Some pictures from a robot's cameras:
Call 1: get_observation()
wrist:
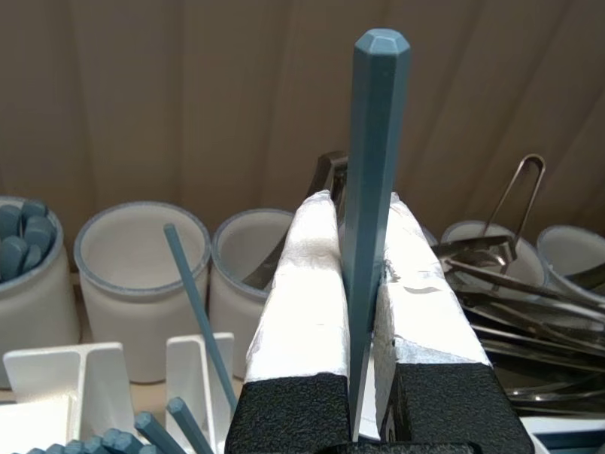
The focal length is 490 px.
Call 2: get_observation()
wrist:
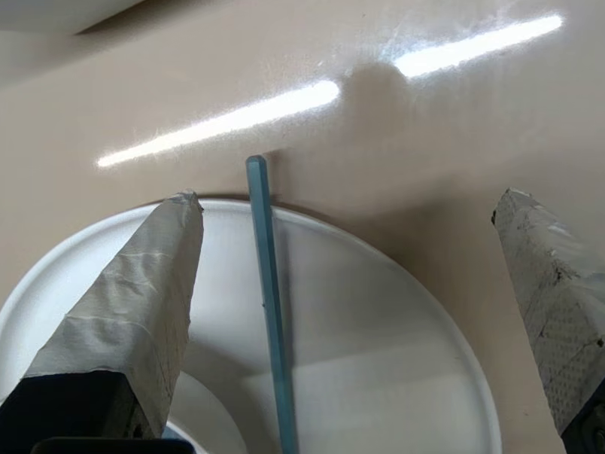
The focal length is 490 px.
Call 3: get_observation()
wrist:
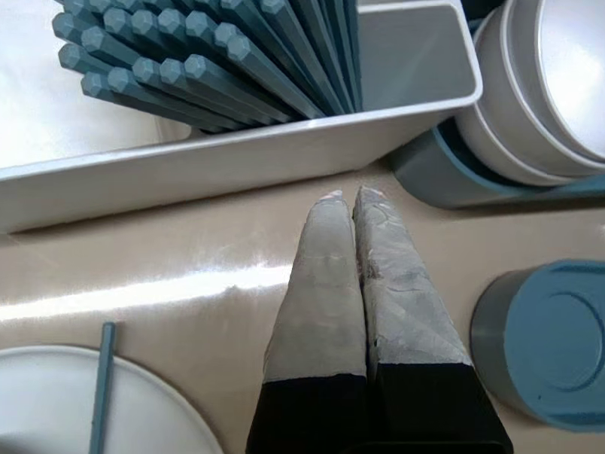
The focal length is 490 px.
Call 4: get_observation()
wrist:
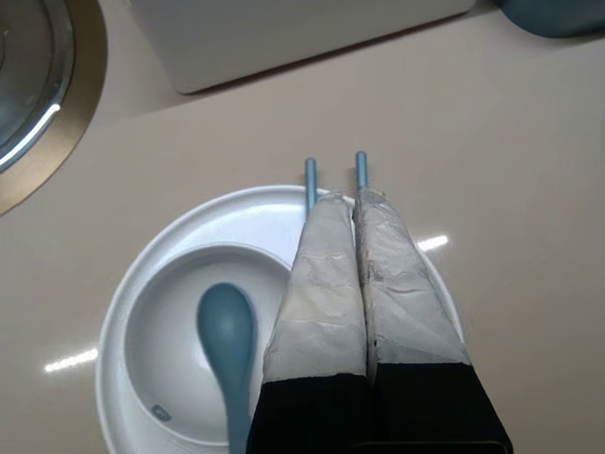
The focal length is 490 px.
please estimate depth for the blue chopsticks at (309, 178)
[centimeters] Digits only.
33.9
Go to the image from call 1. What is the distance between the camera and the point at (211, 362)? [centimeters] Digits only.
32.7
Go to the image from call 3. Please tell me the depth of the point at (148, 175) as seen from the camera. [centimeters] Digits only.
23.0
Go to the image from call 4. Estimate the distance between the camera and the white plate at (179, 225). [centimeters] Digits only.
33.9
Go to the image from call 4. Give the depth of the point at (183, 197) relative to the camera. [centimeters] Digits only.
35.8
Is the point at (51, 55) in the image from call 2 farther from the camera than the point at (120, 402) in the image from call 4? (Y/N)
N.
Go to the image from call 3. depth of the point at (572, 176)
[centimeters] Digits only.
26.7
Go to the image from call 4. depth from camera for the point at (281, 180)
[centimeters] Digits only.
36.4
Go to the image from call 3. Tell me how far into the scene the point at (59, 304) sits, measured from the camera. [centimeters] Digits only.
31.1
